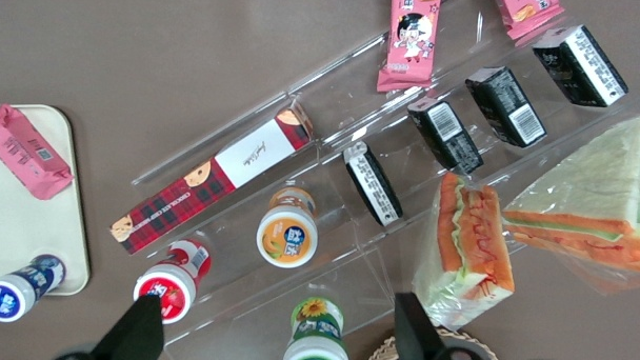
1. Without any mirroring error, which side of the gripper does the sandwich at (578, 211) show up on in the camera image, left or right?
Right.
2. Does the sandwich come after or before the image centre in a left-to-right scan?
After.
